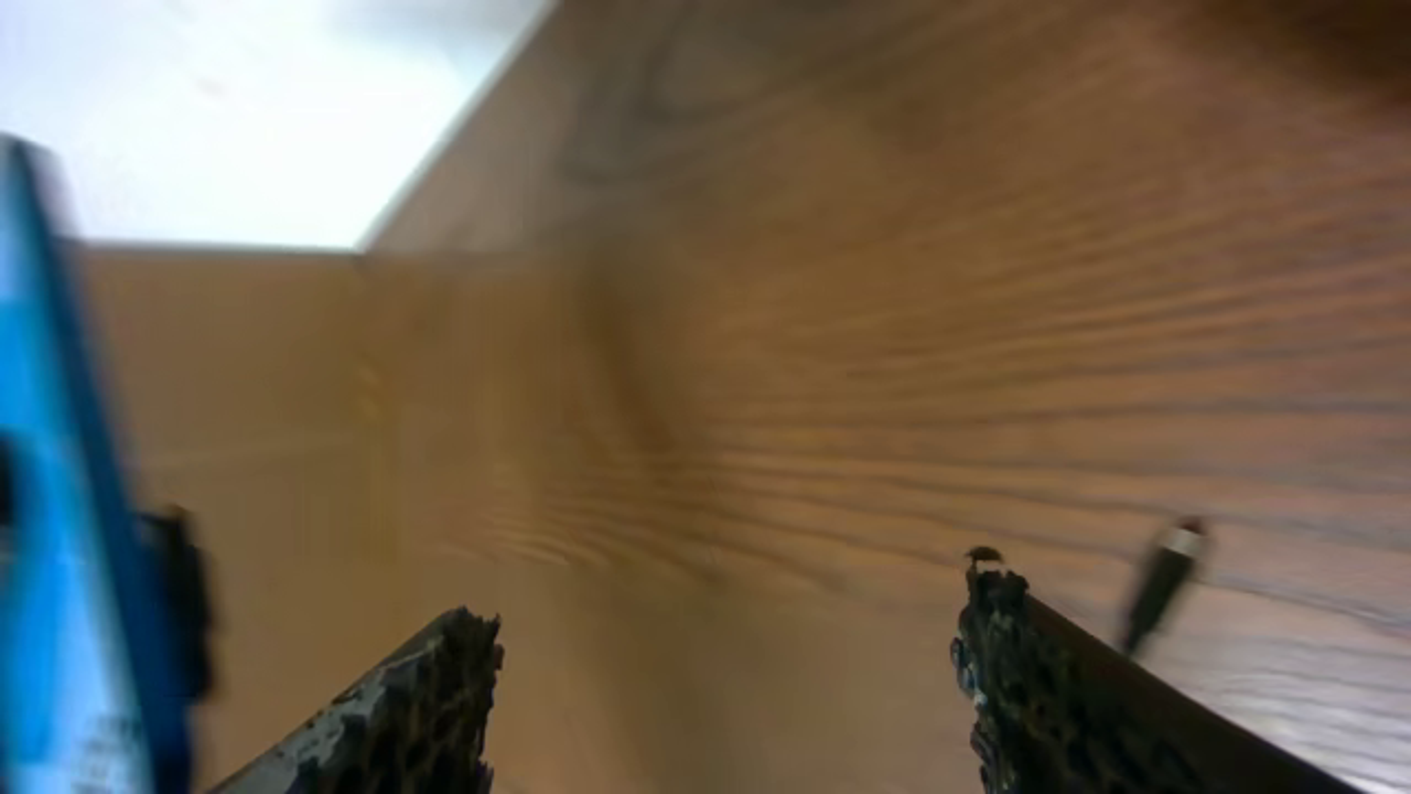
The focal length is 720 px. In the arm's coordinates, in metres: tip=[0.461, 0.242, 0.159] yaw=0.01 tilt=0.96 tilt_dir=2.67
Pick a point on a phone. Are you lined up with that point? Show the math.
Phone: pixel (91, 671)
Going straight down, the gripper lands at: (1169, 508)
Offset right in the image ~ -0.080 m
Offset up in the image ~ -0.013 m
Image right, in the arm's axes = (cos(yaw), sin(yaw)) = (cos(0.01), sin(0.01)) = (1.000, 0.010)
Image up, in the arm's axes = (-sin(yaw), cos(yaw)) = (-0.010, 1.000)
Move = offset right * image right + offset up * image up = -0.080 * (1.000, 0.010) + (-0.013) * (-0.010, 1.000) = (-0.080, -0.014) m
Target = tip + move = (0.461, 0.242) + (-0.080, -0.014) = (0.381, 0.228) m
Length of the move = sqrt((-0.080)**2 + (-0.014)**2) = 0.081 m
Lined up (within 0.02 m)? 0.081 >= 0.02, so no
